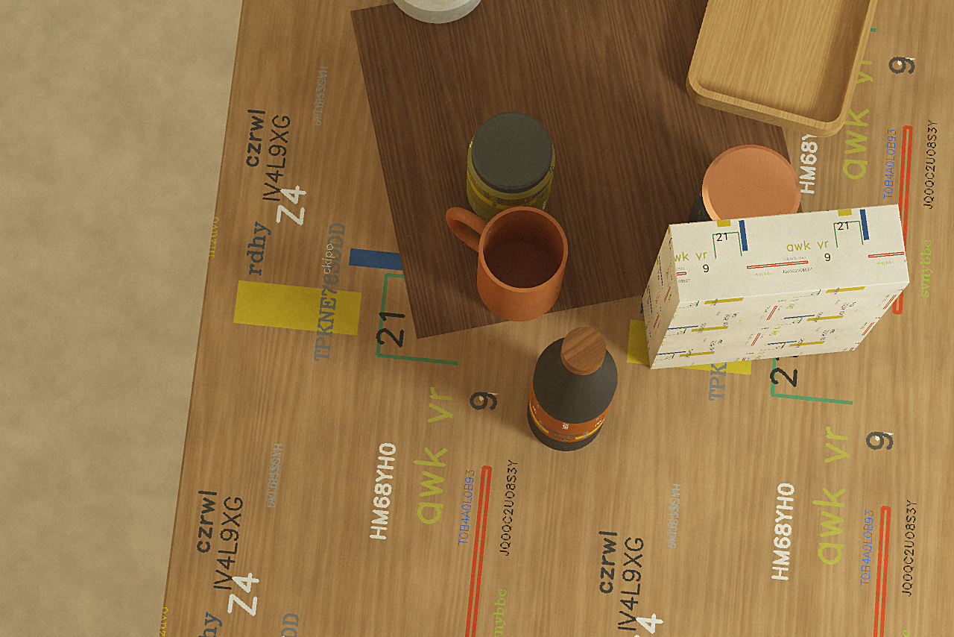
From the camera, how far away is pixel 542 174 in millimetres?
1705

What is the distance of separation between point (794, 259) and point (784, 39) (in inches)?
12.72

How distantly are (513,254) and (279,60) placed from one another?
248 mm

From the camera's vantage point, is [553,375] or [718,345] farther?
[718,345]

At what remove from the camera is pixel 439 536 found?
5.731 feet

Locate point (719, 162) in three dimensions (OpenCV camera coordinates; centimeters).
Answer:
(18.1, -11.7, 170.4)

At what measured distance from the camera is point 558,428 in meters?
1.68

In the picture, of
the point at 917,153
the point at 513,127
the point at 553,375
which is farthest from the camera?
the point at 917,153

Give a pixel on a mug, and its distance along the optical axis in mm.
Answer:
(515, 259), 1794 mm

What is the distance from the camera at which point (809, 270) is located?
5.168ft

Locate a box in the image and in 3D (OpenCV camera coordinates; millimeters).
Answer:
(772, 285), at (204, -23, 1572)

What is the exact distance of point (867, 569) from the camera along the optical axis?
5.730 ft

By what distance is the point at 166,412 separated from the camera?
261.2 centimetres

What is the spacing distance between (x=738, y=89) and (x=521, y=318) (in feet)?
0.85

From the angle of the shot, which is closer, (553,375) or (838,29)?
(553,375)

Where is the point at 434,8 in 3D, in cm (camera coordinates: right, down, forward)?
(-3.3, -24.6, 181.1)

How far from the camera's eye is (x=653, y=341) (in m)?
1.74

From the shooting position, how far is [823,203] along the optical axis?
1813 millimetres

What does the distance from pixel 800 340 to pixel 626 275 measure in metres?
0.15
